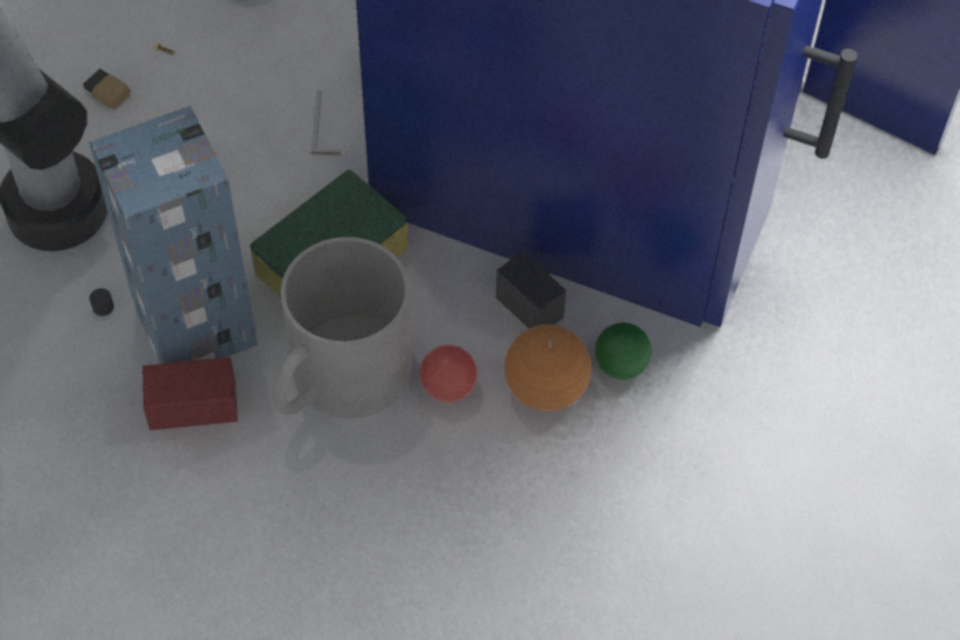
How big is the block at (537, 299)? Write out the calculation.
Physical size: about 6.1 cm
Endpoints: (501, 266), (559, 320)
Apparent size = sqrt((559 - 501)^2 + (320 - 266)^2) = 79 px
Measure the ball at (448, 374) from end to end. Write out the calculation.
Physical size: about 4.2 cm
Endpoints: (448, 344), (448, 401)
Apparent size = 401 - 344 = 57 px
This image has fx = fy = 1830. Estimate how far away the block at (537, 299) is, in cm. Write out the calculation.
Distance = focal length * physical size / apparent size = 1830 * 6.1 / 79 = 141.3 cm
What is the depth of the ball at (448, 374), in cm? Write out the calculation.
Distance = focal length * physical size / apparent size = 1830 * 4.2 / 57 = 134.8 cm
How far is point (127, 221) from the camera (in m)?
1.194
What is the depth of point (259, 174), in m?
1.471
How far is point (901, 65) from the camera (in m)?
1.429
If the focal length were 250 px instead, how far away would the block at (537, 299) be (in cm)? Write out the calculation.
Distance = focal length * physical size / apparent size = 250 * 6.1 / 79 = 19.3 cm
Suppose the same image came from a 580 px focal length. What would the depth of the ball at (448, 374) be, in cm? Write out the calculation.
Distance = focal length * physical size / apparent size = 580 * 4.2 / 57 = 42.7 cm
